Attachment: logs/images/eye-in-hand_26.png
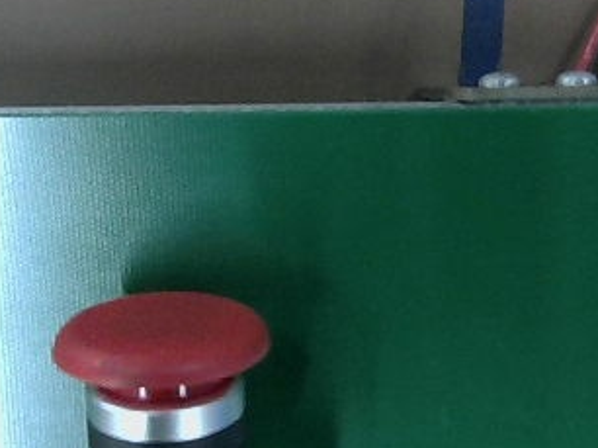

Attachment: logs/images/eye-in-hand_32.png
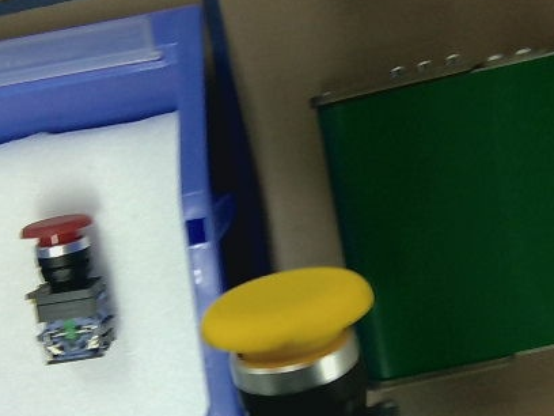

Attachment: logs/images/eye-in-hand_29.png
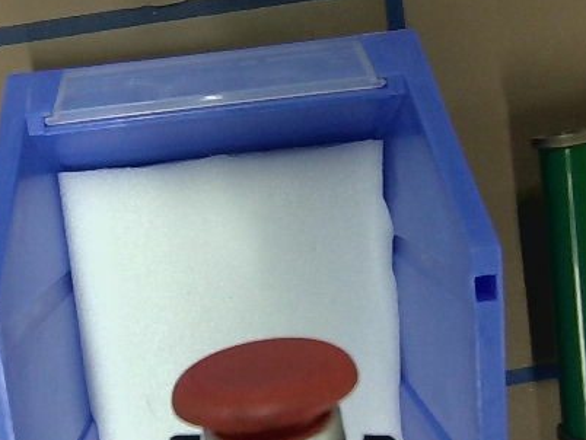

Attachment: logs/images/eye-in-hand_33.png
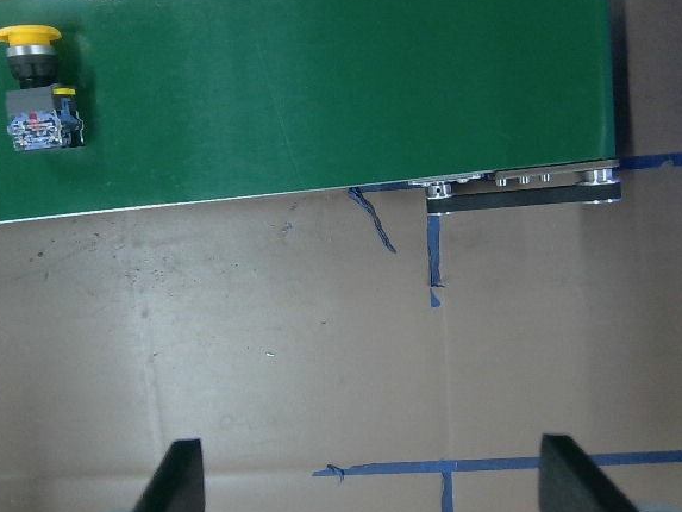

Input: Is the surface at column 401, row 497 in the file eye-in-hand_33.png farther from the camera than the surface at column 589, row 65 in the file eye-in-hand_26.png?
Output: yes
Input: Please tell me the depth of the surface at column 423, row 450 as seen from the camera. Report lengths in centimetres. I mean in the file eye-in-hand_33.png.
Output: ~47.0 cm
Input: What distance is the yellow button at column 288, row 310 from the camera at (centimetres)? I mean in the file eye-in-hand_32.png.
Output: ~15.1 cm
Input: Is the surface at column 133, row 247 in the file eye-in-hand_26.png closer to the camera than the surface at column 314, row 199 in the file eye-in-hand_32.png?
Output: yes
